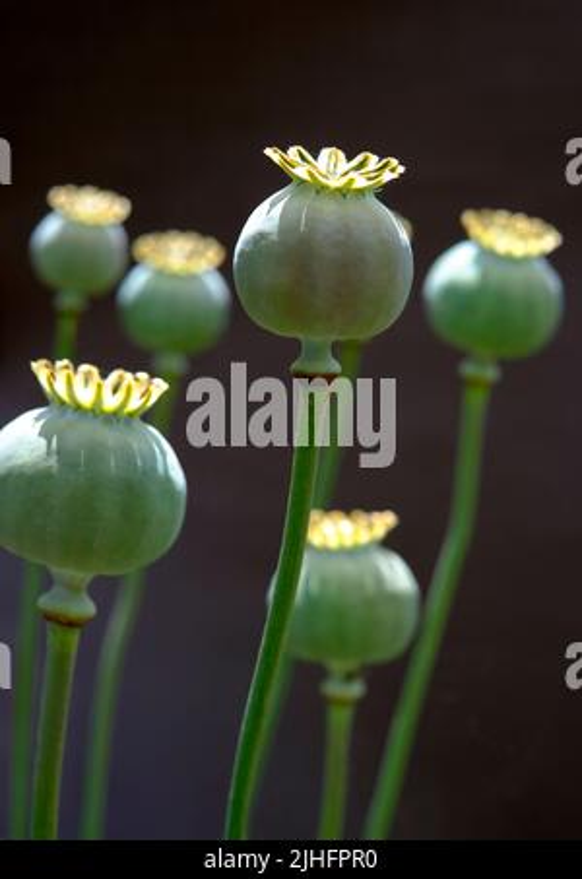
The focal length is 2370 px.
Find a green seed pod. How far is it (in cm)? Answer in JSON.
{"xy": [324, 255], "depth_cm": 56.6}
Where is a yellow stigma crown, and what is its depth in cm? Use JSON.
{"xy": [336, 169], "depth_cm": 58.1}
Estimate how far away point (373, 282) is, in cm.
56.9
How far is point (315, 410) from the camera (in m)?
0.576
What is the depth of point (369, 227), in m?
0.569
